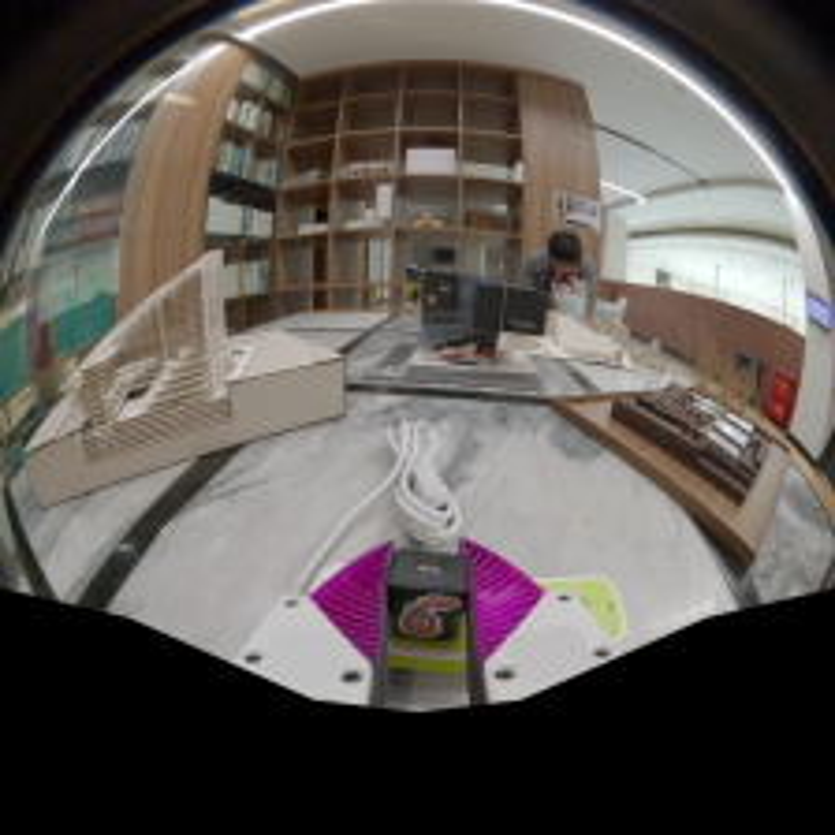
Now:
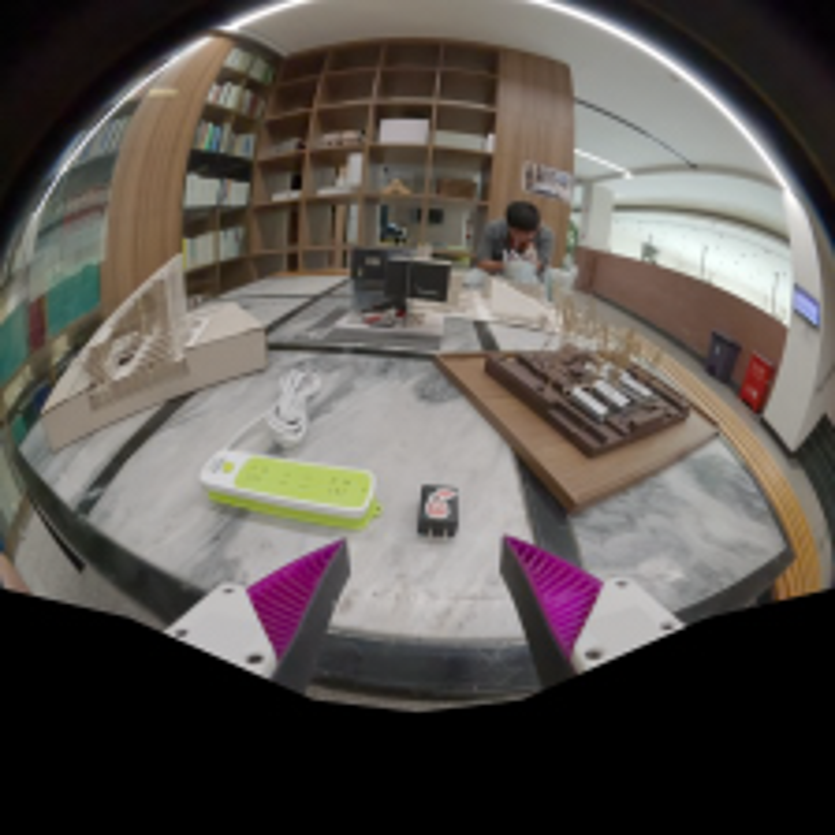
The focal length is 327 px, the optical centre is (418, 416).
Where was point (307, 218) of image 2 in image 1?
[335, 252]
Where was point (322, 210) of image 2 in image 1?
[350, 245]
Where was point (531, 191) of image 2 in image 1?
[562, 222]
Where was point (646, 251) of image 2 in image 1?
[660, 277]
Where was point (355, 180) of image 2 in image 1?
[385, 213]
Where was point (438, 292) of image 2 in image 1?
[534, 324]
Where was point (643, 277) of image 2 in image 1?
[663, 304]
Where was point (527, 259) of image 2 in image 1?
[577, 292]
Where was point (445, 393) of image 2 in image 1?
[587, 446]
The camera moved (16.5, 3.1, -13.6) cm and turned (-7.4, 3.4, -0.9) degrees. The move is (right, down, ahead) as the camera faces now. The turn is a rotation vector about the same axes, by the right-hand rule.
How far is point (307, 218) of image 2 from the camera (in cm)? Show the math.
In image 1: (335, 252)
Lens distortion: too large to triangulate
Depth by eye ≈ 256.9 cm
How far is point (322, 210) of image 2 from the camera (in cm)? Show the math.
In image 1: (350, 245)
Lens distortion: too large to triangulate
Depth by eye ≈ 264.0 cm
